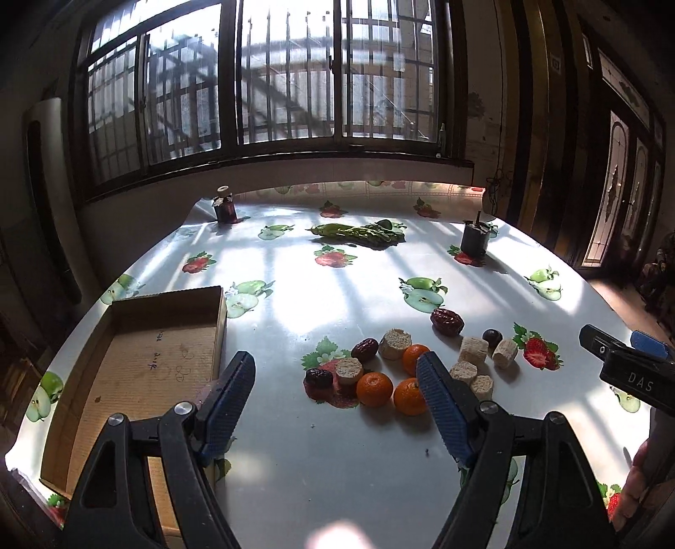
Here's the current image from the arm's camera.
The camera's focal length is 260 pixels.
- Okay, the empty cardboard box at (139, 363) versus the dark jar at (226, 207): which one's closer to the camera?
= empty cardboard box
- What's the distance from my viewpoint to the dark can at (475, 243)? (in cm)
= 45.7
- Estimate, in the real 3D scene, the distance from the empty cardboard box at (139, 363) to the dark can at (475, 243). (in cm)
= 58.8
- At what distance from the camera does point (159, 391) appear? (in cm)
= 21.6
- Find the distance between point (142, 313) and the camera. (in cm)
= 30.4
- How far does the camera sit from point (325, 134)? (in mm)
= 1280
